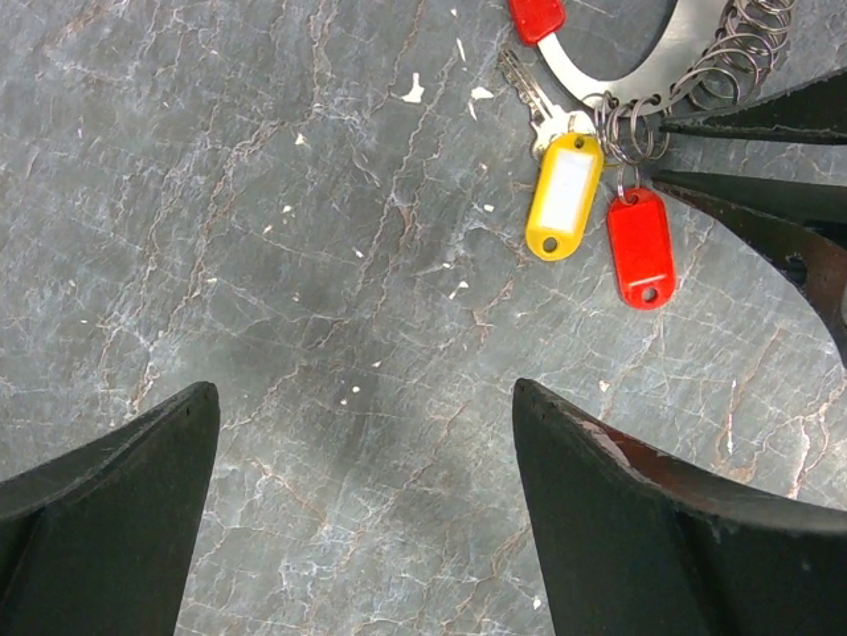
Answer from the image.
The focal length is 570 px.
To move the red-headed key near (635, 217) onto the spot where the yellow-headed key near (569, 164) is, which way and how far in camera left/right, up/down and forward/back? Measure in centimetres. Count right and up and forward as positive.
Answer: (-2.7, +1.9, -0.5)
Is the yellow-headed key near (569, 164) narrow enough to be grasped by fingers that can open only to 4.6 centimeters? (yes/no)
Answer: Yes.
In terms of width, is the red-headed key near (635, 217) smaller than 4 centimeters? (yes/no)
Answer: Yes.
